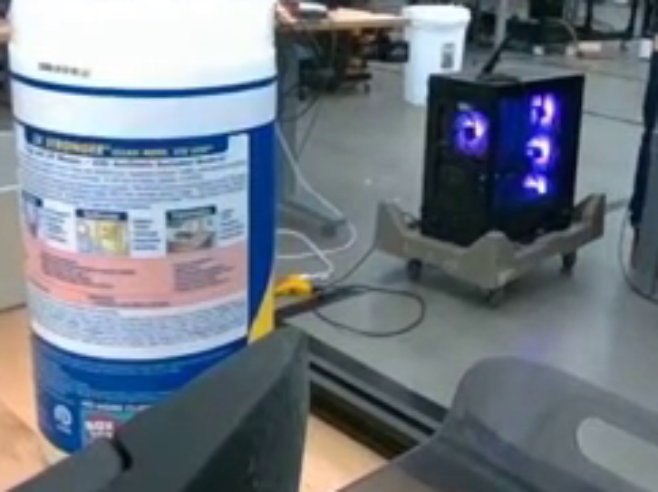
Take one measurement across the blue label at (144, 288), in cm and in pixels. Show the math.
Actual span ≈ 9.8 cm
Edge pixels: (30, 289), (266, 287)
Span in pixels = sqrt((266 - 30)^2 + (289 - 287)^2) = 236 px
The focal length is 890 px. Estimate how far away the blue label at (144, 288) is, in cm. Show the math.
Depth = focal length * actual span / span in pixels = 890 * 9.8 / 236 = 37.0 cm
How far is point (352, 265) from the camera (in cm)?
282.5
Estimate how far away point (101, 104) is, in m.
0.333
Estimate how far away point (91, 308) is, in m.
0.360
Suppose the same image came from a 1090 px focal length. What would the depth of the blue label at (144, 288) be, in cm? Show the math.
Depth = focal length * actual span / span in pixels = 1090 * 9.8 / 236 = 45.3 cm
